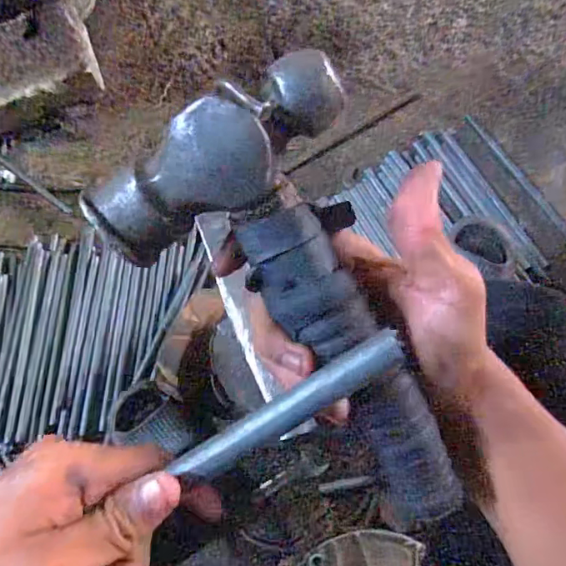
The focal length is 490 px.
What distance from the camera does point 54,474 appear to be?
205mm

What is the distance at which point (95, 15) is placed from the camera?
3.765 feet

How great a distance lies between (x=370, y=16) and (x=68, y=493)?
1195 millimetres

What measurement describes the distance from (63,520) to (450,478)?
0.566 feet

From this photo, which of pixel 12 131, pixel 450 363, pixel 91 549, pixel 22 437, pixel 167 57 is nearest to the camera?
pixel 91 549

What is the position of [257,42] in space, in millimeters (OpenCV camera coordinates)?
(-56, -545, 1115)

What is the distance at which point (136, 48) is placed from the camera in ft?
3.731

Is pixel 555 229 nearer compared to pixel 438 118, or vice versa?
pixel 555 229

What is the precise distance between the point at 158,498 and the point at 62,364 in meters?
0.738

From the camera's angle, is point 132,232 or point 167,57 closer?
point 132,232

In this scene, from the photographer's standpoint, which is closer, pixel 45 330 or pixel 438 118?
pixel 45 330

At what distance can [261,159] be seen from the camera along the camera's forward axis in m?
0.192

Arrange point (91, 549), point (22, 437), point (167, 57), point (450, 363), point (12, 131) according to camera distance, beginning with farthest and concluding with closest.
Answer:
1. point (167, 57)
2. point (12, 131)
3. point (22, 437)
4. point (450, 363)
5. point (91, 549)

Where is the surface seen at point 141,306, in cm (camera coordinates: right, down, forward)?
(-25.4, 4.2, 90.1)

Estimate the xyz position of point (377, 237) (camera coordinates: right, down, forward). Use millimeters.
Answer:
(165, -79, 858)

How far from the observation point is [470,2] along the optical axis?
1133 millimetres

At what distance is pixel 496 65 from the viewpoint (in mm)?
1074

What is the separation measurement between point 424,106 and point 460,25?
24.8 cm

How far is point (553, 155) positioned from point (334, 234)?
921mm

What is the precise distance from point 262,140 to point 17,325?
873 millimetres

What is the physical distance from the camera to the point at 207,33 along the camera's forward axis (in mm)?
1141

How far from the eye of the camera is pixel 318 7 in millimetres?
1132

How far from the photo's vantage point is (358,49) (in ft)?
3.592
